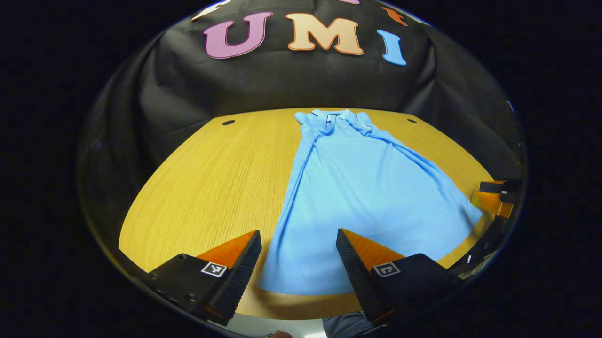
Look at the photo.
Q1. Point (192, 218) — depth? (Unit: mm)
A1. 172 mm

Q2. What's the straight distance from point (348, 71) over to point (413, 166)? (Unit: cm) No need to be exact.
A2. 54 cm

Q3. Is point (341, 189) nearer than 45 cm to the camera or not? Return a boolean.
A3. true

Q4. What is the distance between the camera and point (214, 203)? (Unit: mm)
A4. 200 mm

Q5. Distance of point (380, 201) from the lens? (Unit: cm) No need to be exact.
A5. 19 cm

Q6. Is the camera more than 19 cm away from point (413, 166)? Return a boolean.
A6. true

